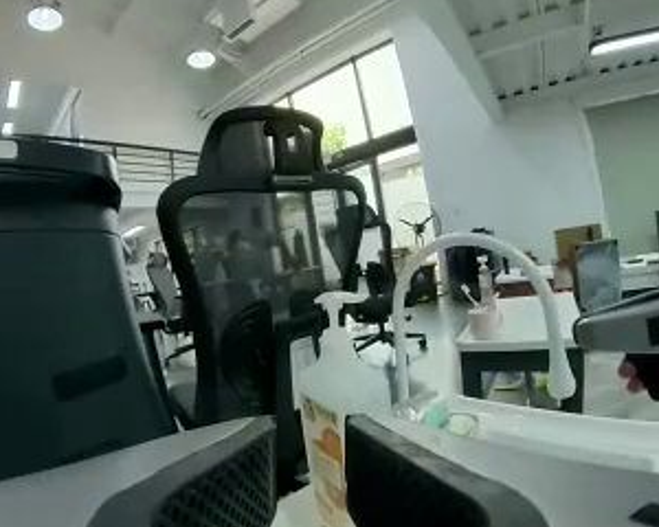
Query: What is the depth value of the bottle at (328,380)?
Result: Roughly 0.34 m.
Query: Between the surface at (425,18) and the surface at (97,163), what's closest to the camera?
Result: The surface at (97,163).
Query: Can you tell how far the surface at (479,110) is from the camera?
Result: Roughly 4.32 m.
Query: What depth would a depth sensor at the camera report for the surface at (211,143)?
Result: Roughly 0.66 m.
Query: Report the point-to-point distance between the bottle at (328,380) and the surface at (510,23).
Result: Roughly 3.44 m.
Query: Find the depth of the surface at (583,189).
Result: Roughly 3.85 m.
